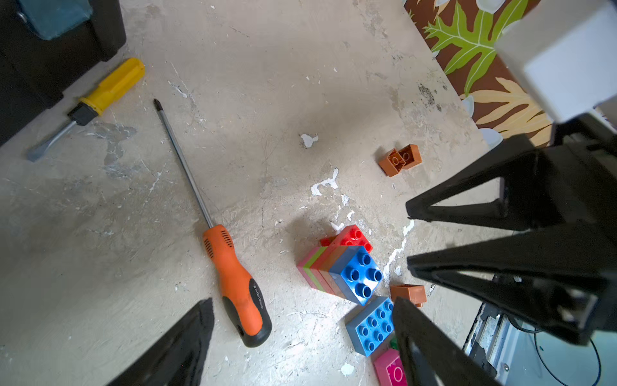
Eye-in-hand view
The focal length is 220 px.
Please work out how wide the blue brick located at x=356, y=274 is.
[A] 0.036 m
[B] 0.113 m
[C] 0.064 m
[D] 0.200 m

A

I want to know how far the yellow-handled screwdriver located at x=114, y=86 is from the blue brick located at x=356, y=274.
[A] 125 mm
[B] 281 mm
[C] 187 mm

B

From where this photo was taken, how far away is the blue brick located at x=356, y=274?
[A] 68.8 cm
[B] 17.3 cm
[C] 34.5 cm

B

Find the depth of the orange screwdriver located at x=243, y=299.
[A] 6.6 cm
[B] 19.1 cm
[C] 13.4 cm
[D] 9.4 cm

B

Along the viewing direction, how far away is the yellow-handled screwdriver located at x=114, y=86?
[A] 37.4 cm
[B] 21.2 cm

B

